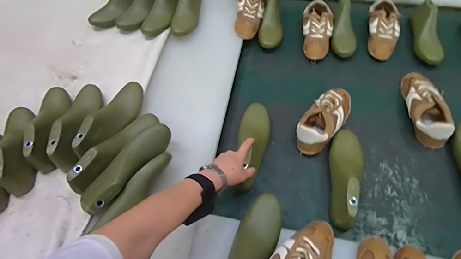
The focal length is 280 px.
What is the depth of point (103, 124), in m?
0.65
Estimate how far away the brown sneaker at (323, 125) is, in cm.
73.4
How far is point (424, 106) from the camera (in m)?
0.70
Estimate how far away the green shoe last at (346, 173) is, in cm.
64.6
